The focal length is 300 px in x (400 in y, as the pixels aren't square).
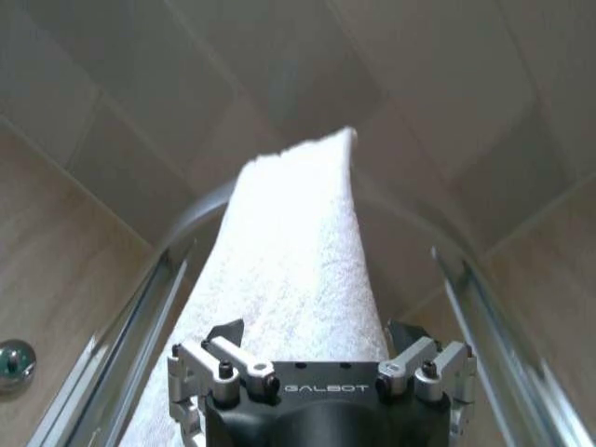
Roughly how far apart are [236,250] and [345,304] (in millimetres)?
164

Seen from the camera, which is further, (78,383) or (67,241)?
(67,241)

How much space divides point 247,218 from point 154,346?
24.1 cm

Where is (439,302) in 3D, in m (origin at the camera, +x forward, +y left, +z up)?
(1.127, -0.511, -0.202)

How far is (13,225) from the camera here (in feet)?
2.74

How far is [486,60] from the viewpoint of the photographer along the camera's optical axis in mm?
809

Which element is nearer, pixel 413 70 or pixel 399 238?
pixel 413 70

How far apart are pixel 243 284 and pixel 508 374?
0.46m

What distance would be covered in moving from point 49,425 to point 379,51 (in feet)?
3.44

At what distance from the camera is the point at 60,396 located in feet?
2.37

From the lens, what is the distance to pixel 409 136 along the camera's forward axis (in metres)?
0.91

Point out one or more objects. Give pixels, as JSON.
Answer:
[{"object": "white towel", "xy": [290, 308]}]

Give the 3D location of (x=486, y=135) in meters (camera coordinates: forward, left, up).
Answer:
(0.898, -0.550, 0.212)

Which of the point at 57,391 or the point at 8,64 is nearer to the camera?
the point at 57,391

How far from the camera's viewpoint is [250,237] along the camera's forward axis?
0.36 metres

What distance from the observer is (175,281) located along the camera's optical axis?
1.920ft

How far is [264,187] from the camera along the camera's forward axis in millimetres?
459

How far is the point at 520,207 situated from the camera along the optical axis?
3.266ft
